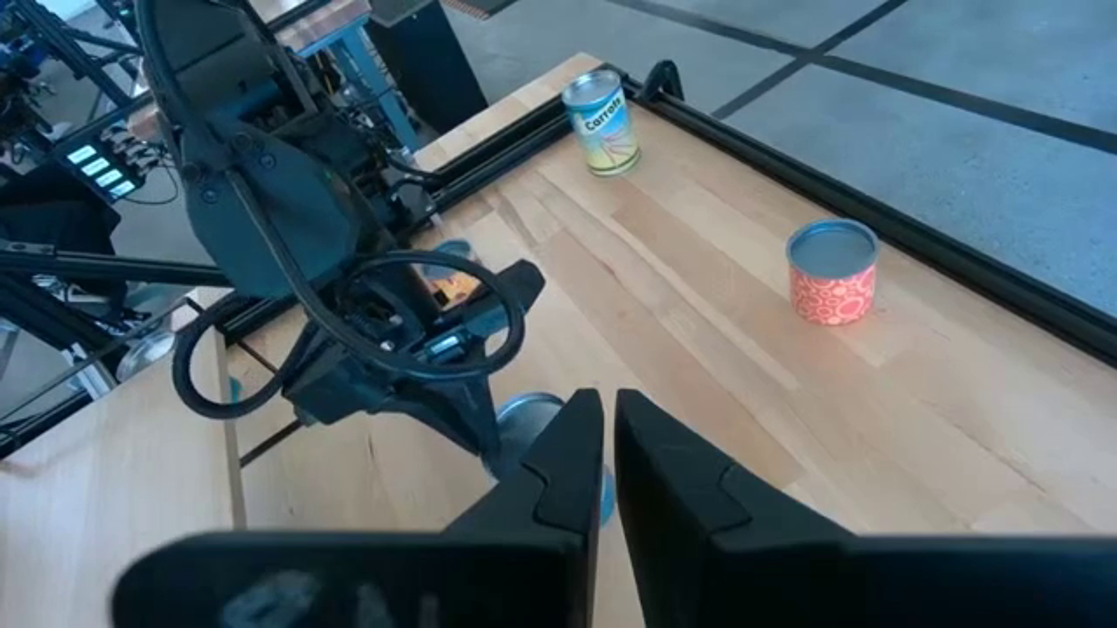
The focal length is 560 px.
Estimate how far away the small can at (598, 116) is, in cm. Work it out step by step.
Actual span ≈ 11.8 cm
Opposite edges: (587, 73), (614, 174)
Span in the image = √((614 - 587)² + (174 - 73)²) = 105 px
Depth = focal length × actual span / span in the image = 560 × 11.8 / 105 = 62.9 cm
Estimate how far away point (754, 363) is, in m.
0.452
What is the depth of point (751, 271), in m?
0.512
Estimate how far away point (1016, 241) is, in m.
1.406
